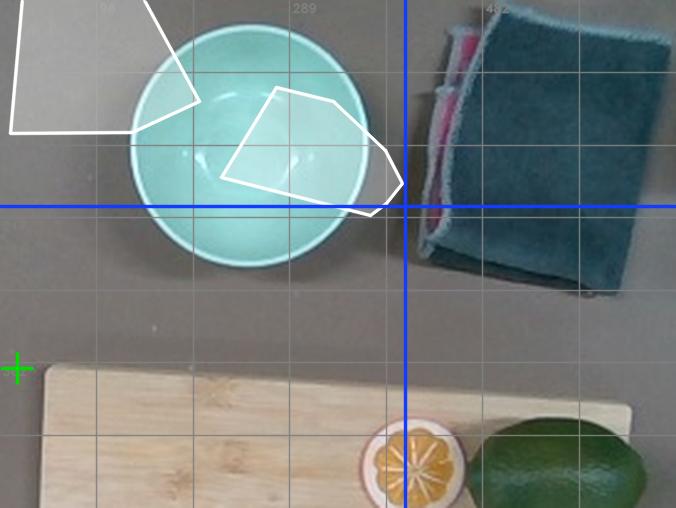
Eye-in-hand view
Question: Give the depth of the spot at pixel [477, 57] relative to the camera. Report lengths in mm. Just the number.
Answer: 535

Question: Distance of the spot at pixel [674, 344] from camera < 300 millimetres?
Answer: No.

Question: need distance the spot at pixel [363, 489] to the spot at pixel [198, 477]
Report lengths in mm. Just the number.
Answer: 93

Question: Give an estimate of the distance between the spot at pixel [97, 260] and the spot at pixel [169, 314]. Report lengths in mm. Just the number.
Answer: 51

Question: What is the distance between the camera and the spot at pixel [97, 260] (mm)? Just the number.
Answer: 533

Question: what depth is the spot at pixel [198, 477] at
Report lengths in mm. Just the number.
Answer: 527

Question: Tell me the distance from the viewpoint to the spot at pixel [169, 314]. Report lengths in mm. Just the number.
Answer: 538

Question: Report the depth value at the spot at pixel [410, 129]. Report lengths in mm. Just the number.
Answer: 551

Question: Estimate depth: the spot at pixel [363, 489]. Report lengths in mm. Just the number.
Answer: 537

